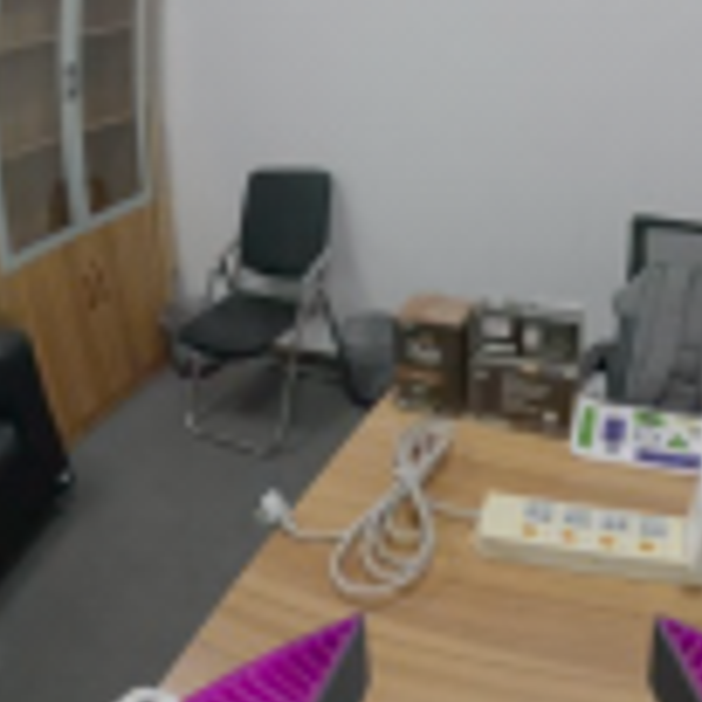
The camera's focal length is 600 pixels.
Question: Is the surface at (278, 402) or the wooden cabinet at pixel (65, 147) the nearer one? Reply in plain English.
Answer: Should be the wooden cabinet at pixel (65, 147).

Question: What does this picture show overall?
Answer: It shows an office with a wooden desk holding a power strip, a coiled cable and some boxes, with chairs and a glass-doored cabinet around it.

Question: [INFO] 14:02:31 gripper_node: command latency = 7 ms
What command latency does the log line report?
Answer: The reported command latency is 7 ms.

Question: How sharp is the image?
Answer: Blurry and low-resolution.

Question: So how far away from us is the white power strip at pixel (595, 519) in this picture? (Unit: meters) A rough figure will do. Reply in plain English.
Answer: I'd estimate 0.6 m.

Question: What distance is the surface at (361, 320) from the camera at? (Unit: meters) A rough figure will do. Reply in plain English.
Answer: I'd estimate 2.3 m.

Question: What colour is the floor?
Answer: The floor is dark grey.

